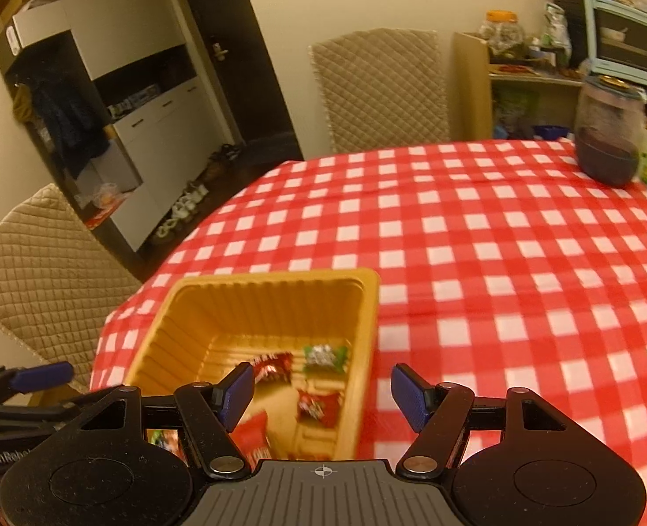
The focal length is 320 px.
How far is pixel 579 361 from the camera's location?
8.46 inches

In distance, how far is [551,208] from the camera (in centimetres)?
36.0

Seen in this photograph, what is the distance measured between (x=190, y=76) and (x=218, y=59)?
0.309m

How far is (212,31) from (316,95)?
2.121 m

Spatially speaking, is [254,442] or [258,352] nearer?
[254,442]

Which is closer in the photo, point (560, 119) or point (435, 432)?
point (435, 432)

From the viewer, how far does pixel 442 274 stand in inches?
13.01

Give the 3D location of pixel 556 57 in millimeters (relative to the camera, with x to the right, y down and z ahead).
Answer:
(763, -704, 723)

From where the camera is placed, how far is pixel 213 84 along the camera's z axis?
267.5 centimetres

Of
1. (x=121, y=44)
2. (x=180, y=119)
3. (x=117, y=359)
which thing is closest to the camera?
(x=117, y=359)

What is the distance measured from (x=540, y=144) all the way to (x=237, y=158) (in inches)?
110.76

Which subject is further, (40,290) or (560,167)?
(40,290)

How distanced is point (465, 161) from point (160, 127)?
7.835 ft

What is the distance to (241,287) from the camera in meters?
0.302

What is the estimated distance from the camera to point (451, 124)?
1189mm

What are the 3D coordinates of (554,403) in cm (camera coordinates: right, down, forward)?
(18.6, 10.9, 19.9)

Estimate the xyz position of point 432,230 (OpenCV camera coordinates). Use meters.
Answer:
(0.133, -0.041, 0.386)

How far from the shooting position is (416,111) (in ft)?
3.343

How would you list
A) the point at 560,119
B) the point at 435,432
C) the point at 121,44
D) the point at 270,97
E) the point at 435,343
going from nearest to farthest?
the point at 435,432 → the point at 435,343 → the point at 560,119 → the point at 121,44 → the point at 270,97

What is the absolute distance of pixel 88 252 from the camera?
784mm

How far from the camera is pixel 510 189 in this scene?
40.4 cm

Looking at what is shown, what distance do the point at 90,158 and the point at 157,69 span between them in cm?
107.7

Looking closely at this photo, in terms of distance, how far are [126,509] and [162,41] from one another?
307.5cm
